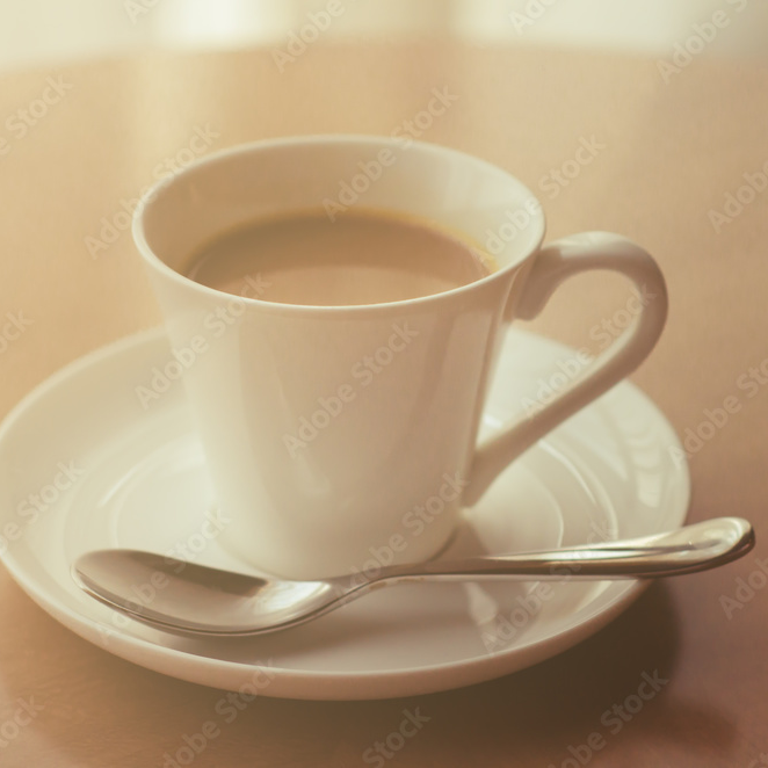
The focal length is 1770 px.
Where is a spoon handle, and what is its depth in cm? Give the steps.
Position in the image: (602, 556)
Edges: (372, 580), (752, 542)
Apparent size = √((752 - 372)² + (580 - 542)²) = 382 px
Actual size ≈ 7.3 cm
Depth = focal length × actual size / apparent size = 1770 × 7.3 / 382 = 33.8 cm
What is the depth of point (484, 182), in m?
0.375
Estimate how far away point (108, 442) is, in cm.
38.8
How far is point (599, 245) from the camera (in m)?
0.354
